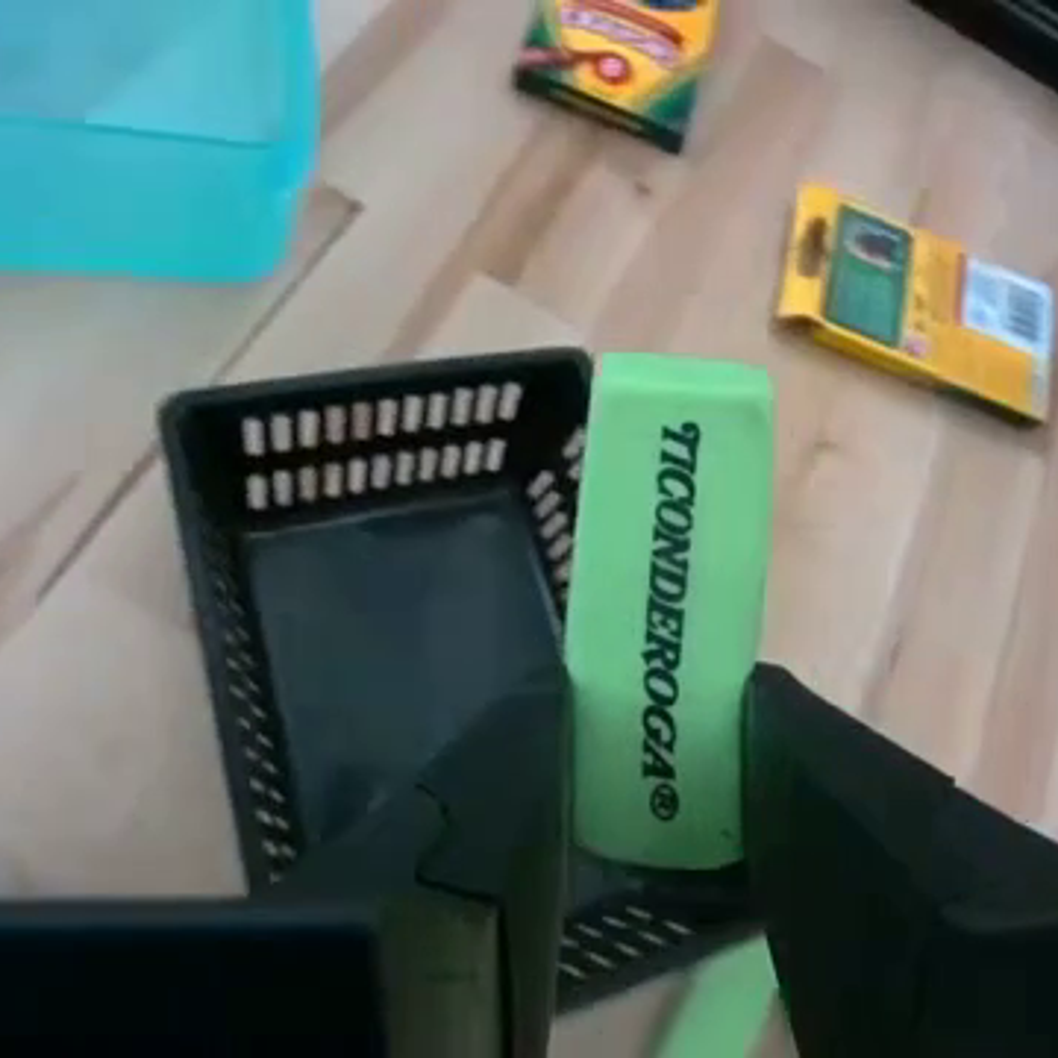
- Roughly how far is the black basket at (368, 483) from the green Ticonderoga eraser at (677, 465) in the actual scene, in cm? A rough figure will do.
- About 18 cm
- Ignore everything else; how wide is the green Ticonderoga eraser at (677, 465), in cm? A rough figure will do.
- About 2 cm
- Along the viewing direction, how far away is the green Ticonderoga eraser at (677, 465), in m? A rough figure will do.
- About 0.11 m
